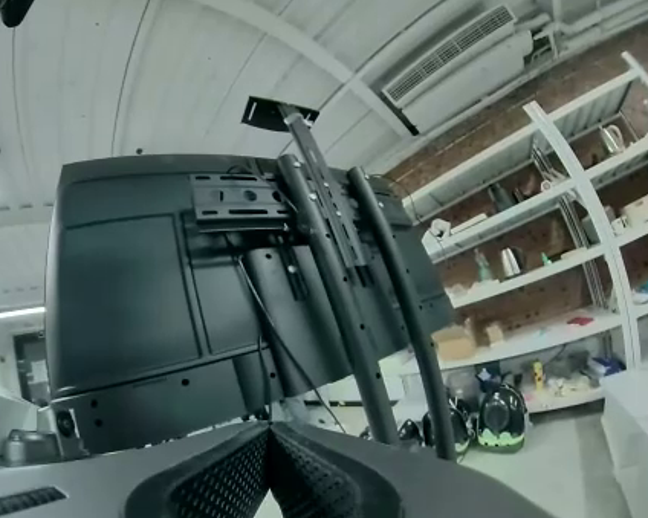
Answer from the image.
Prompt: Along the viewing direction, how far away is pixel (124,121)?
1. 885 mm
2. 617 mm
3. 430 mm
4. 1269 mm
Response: 4.

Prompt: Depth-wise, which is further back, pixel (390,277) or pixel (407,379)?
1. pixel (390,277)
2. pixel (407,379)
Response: 2.

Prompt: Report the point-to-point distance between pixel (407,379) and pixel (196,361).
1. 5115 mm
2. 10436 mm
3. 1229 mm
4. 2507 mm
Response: 4.

